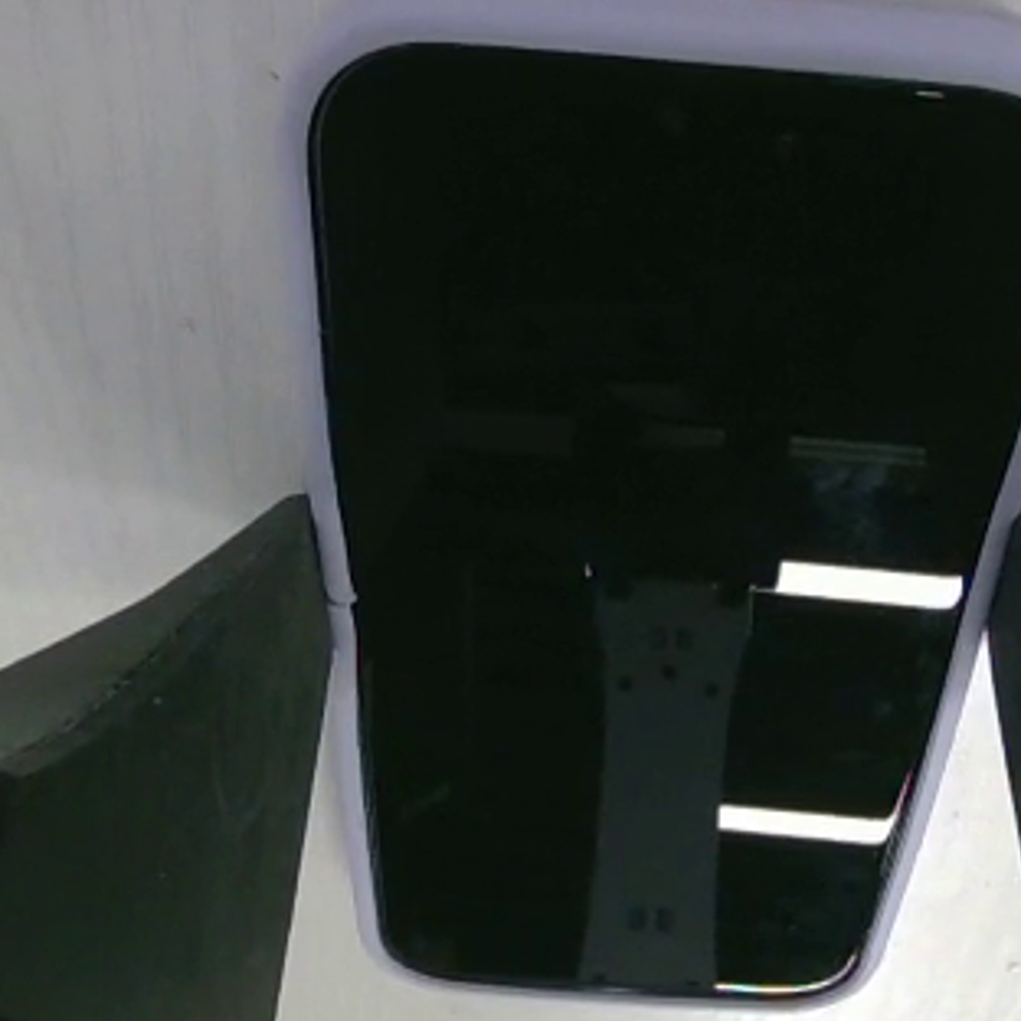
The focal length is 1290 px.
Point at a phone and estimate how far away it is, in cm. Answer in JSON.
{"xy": [701, 286], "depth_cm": 11.6}
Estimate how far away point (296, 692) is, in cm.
12.2
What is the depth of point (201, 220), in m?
0.127
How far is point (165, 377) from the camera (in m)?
0.139
